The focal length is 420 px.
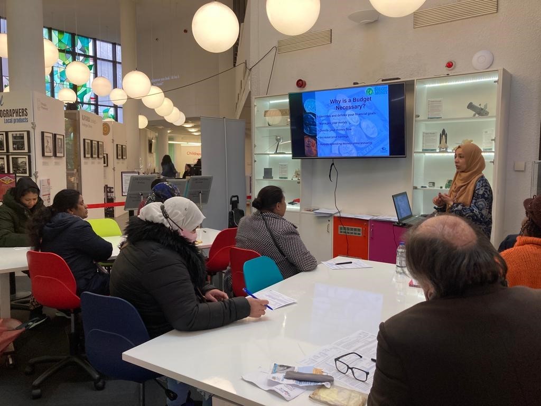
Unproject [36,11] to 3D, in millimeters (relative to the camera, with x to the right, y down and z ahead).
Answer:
(-3437, -2802, 6098)

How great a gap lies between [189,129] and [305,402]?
16.5 metres

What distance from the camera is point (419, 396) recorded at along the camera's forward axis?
1.00 meters

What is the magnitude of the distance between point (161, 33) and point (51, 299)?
13.0m

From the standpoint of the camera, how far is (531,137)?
4.45 metres

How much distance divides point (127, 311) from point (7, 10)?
20.1 ft

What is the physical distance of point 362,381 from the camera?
1.46m

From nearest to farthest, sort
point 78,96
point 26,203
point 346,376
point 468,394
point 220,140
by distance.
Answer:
point 468,394 < point 346,376 < point 26,203 < point 220,140 < point 78,96

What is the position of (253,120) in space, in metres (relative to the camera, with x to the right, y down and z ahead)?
(-0.25, -1.22, 6.11)

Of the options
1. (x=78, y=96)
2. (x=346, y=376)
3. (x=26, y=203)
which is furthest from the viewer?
(x=78, y=96)

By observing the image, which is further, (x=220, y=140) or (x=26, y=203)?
(x=220, y=140)

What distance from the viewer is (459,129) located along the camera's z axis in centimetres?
474

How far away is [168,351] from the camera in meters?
1.69

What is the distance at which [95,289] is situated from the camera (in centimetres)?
309

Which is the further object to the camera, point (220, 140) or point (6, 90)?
point (6, 90)

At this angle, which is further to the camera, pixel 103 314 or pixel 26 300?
pixel 26 300

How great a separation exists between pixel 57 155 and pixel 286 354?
595 centimetres

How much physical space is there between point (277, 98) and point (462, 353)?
17.6 ft

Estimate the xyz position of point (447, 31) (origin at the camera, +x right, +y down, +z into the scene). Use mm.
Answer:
(2064, -1990, 4840)

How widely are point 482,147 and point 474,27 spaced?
1.37 m

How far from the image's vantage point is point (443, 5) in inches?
192

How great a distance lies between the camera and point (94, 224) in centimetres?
456

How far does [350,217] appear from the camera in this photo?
5.37 metres
